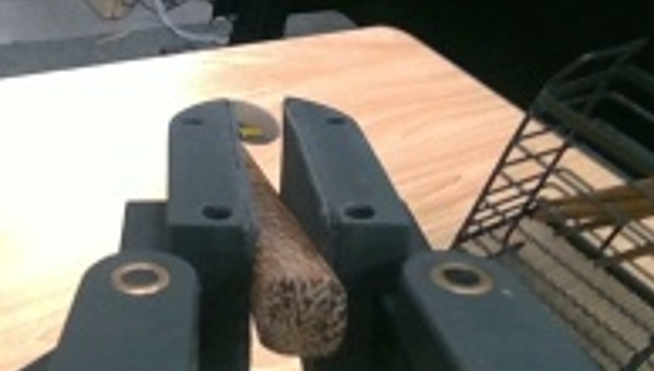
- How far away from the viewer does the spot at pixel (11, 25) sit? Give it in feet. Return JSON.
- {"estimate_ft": 5.1}
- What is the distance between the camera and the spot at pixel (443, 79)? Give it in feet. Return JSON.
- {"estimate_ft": 2.1}
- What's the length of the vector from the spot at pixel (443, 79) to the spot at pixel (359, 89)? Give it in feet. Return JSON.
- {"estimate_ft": 0.3}
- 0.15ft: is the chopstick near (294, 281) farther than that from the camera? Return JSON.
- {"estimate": true}
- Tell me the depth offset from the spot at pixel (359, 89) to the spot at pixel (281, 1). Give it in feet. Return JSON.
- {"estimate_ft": 3.3}
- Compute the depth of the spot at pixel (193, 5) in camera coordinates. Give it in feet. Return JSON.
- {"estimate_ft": 6.4}
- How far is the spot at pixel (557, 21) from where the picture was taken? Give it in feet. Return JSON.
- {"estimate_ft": 4.4}
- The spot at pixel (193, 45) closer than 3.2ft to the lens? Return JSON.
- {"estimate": false}
